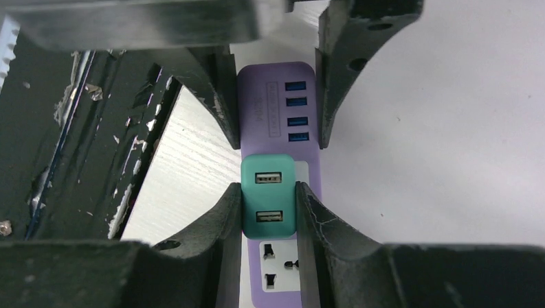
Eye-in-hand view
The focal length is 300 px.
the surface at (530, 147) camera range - 0.209 m.
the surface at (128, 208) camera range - 0.226 m.
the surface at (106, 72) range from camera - 0.214 m.
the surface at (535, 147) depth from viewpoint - 0.208 m.
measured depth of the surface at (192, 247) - 0.071 m.
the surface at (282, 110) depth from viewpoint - 0.181 m.
